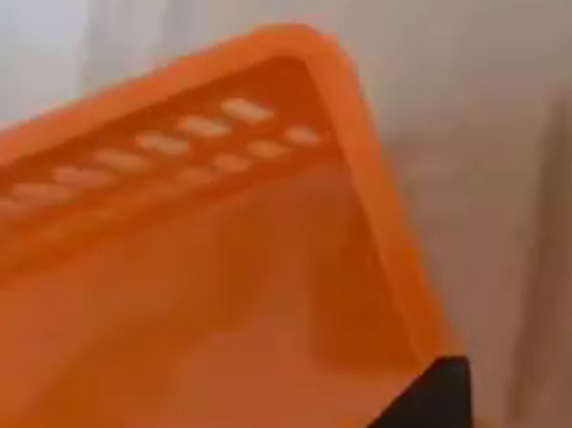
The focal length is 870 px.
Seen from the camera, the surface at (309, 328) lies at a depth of 17.0 cm.
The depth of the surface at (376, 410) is 16.6 cm.
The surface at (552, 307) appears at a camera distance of 15.2 cm.
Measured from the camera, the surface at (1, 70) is 21.7 cm away.
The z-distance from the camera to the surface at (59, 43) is 20.7 cm.
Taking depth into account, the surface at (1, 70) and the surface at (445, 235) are 11.6 cm apart.
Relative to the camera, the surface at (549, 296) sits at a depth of 15.2 cm.
